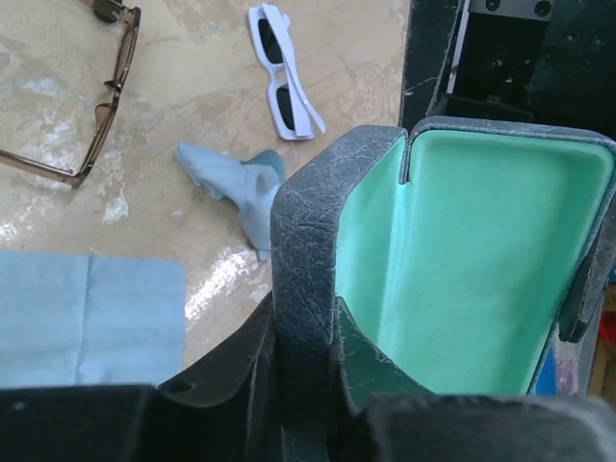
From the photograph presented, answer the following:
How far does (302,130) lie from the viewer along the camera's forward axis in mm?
430

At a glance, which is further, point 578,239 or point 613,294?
point 613,294

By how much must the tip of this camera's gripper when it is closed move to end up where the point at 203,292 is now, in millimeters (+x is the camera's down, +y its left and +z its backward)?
(26, 87, -205)

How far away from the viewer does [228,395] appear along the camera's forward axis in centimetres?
6.4

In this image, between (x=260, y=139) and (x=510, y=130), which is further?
(x=260, y=139)

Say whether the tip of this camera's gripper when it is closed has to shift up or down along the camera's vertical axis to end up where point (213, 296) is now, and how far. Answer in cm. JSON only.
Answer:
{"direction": "down", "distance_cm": 3.1}

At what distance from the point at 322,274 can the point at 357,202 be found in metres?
0.03

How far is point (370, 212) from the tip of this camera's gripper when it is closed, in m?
0.04

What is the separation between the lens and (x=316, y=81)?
0.48 m

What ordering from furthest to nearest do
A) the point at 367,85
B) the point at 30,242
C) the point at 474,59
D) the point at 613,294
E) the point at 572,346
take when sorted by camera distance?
the point at 613,294
the point at 572,346
the point at 367,85
the point at 30,242
the point at 474,59

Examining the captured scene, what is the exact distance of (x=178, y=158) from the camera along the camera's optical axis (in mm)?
355

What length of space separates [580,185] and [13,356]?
1.065 feet

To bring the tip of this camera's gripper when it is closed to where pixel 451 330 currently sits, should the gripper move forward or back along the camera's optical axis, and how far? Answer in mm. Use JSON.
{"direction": "forward", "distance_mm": 20}

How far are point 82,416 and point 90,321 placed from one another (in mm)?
305

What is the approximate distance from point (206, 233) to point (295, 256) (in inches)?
11.17

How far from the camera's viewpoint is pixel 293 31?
47.5 centimetres

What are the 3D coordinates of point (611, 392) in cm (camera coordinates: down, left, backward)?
(90.7, -170.7, -220.6)

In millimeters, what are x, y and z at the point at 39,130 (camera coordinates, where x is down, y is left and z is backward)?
(-72, 193, -305)

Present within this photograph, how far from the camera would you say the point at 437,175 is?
14.2cm

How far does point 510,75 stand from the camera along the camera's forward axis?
0.597ft

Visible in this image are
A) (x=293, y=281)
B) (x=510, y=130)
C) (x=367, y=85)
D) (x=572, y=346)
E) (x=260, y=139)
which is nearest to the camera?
(x=293, y=281)

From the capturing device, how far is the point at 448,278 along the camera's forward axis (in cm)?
15.8

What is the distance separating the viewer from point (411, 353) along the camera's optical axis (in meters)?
0.18

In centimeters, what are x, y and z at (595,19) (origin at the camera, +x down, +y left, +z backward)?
(-8.1, -11.0, -15.2)

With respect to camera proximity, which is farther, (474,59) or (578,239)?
(474,59)

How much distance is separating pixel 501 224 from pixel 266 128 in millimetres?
320

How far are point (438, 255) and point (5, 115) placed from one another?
30.8 cm
